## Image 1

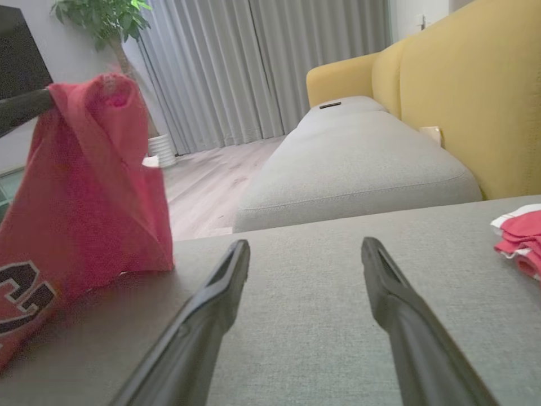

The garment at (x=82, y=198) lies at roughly 30.2 centimetres from the camera.
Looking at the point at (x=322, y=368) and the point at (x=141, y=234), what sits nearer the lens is the point at (x=322, y=368).
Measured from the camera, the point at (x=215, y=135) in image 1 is 404.3 centimetres away.
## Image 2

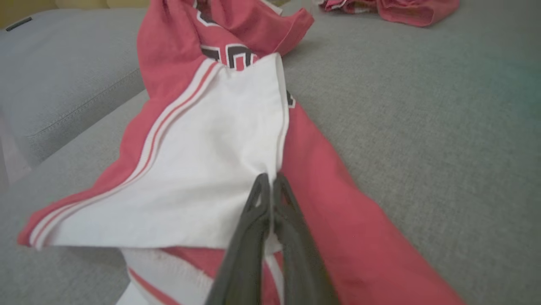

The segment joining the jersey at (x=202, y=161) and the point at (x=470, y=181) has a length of 16.1 centimetres.
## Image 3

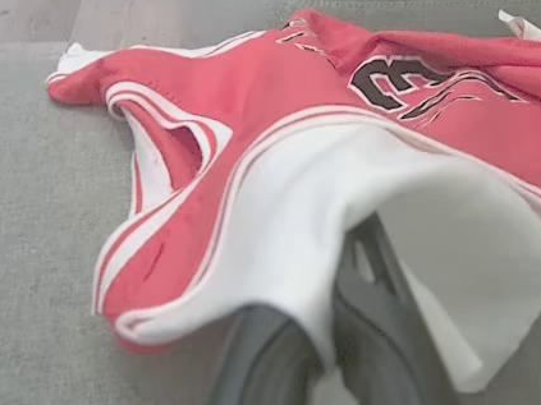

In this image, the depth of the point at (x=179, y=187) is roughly 25.6 centimetres.
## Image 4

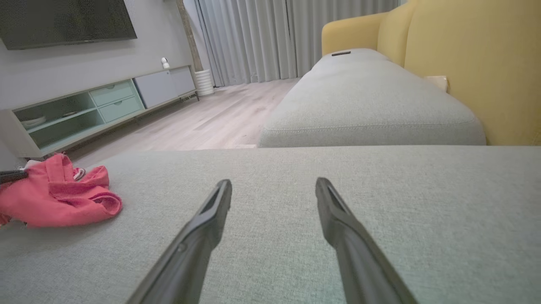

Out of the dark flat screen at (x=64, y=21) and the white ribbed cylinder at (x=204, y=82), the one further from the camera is the white ribbed cylinder.
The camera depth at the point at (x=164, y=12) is 278.6 centimetres.
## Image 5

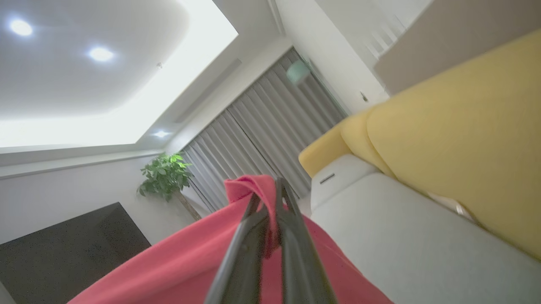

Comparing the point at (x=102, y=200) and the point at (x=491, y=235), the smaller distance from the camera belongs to the point at (x=491, y=235).
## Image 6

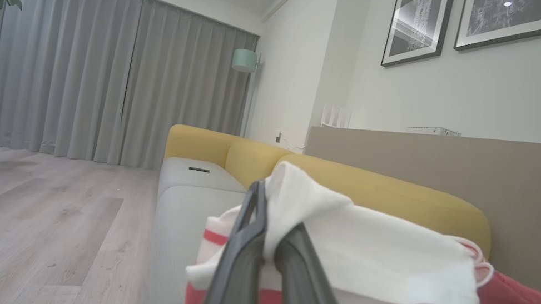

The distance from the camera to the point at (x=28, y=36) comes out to 289.6 centimetres.
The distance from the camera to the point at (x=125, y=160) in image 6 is 337.5 centimetres.
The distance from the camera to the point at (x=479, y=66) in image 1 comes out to 54.0 centimetres.
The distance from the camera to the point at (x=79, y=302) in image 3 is 23.4 centimetres.
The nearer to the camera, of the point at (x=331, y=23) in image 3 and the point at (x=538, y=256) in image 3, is the point at (x=538, y=256) in image 3.
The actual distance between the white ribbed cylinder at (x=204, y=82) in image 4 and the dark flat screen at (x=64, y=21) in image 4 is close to 171.1 centimetres.
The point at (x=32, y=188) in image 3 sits 28.7 centimetres from the camera.
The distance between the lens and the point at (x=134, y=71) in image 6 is 331.6 centimetres.
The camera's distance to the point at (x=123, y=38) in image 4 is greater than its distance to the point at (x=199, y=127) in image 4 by 31.6 centimetres.
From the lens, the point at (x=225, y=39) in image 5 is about 260.1 centimetres away.
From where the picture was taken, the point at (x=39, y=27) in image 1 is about 256.7 centimetres away.
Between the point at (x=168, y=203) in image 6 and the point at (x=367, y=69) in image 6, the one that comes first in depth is the point at (x=168, y=203) in image 6.
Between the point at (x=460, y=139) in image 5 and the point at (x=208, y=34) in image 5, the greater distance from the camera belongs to the point at (x=208, y=34) in image 5.
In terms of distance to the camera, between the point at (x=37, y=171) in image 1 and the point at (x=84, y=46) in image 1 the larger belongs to the point at (x=84, y=46) in image 1.
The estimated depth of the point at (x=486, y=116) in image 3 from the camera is 29.8 centimetres.
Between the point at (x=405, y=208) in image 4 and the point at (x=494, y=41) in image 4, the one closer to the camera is the point at (x=405, y=208) in image 4.
